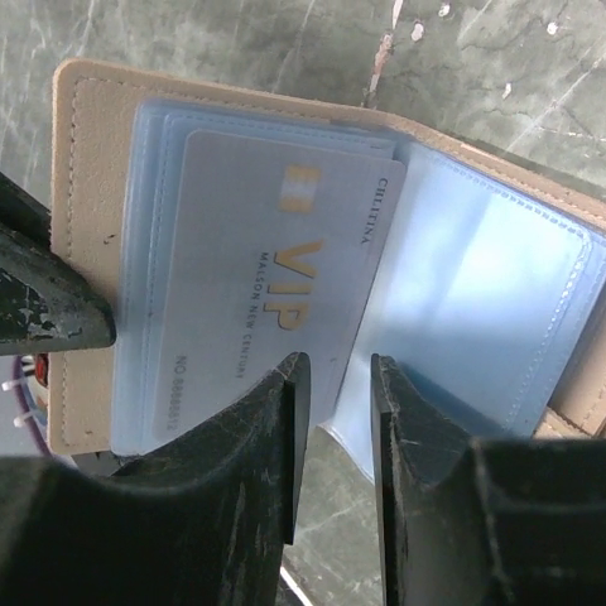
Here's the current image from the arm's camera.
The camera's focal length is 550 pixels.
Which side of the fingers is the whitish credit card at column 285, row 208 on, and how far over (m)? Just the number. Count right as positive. -0.012
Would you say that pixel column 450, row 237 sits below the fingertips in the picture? no
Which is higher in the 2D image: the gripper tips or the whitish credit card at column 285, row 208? the whitish credit card at column 285, row 208
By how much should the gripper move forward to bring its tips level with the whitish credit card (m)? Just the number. 0.016
